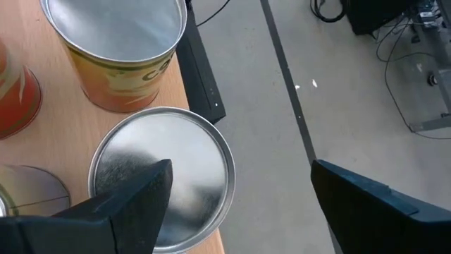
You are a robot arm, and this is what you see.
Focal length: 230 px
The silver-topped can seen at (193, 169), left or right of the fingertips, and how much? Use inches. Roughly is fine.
Approximately 1 inch left.

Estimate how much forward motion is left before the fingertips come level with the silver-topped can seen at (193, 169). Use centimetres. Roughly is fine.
About 1 centimetre.

